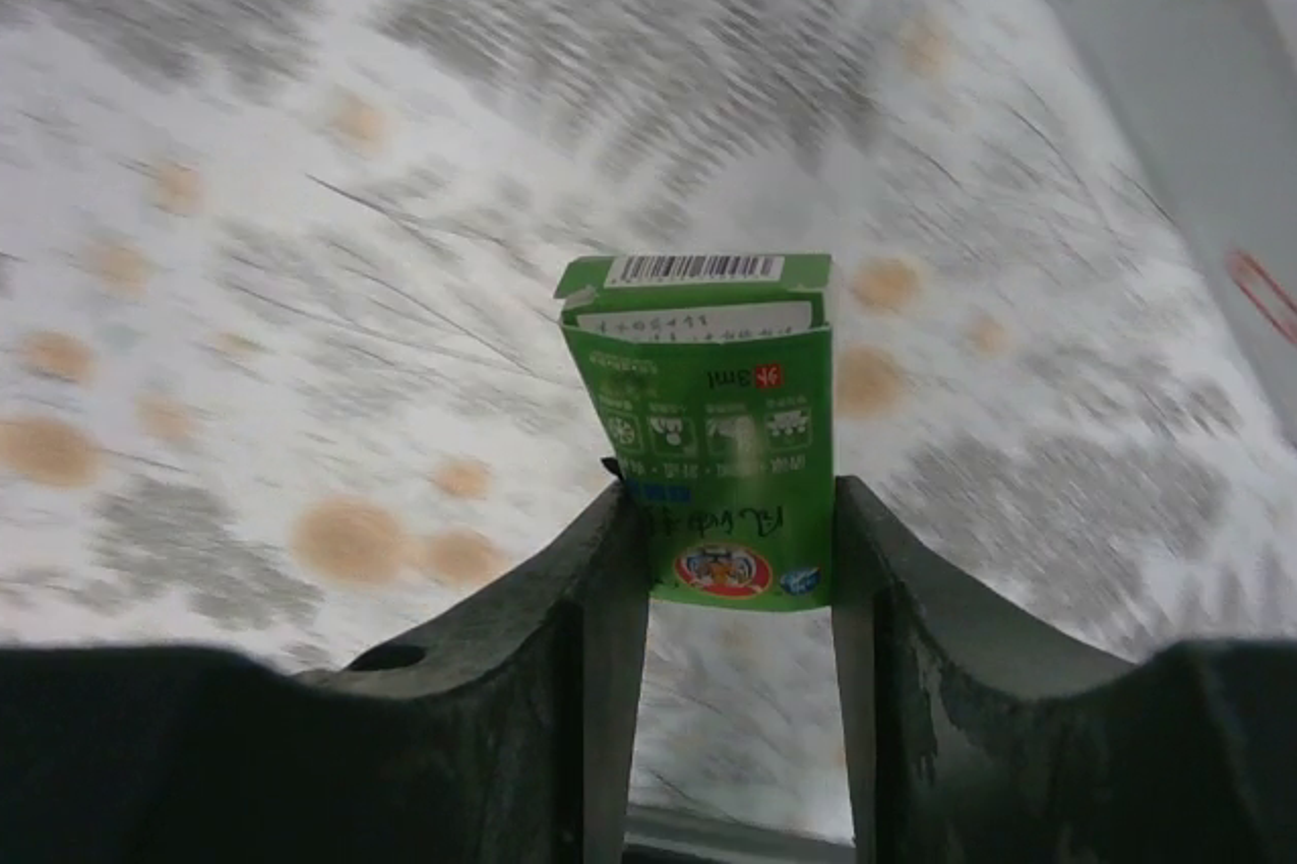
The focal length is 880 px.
Input: Do you know how wide the green carton at (696, 330) is? Answer in cm. Leave out the unit.
Output: 3.1
